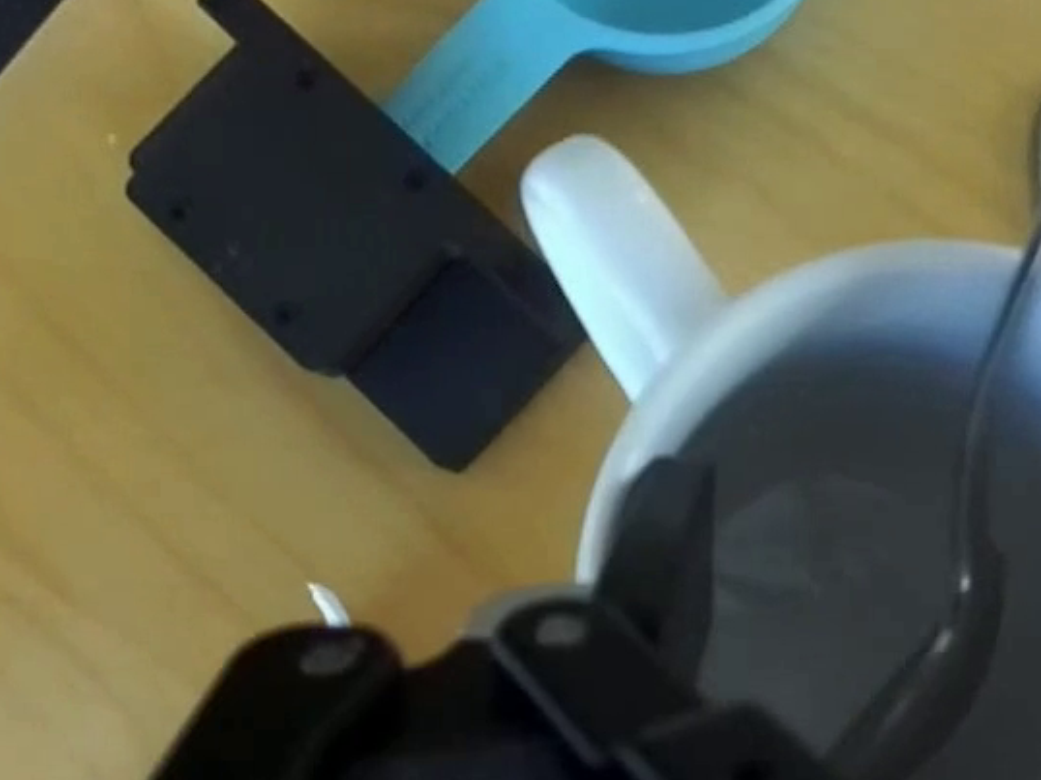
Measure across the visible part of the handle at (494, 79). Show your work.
Real size ≈ 2.2 cm
Endpoints: (446, 35), (521, 104)
Apparent size = √((521 − 446)² + (104 − 35)²) = 102 px
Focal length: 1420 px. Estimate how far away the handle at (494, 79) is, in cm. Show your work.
Depth = focal length × real size ÷ apparent size = 1420 × 2.2 ÷ 102 = 30.6 cm
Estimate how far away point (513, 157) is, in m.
0.324
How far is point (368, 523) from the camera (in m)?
0.298
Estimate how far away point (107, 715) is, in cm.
28.8
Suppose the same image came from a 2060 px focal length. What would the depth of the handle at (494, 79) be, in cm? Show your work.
Depth = focal length × real size ÷ apparent size = 2060 × 2.2 ÷ 102 = 44.4 cm
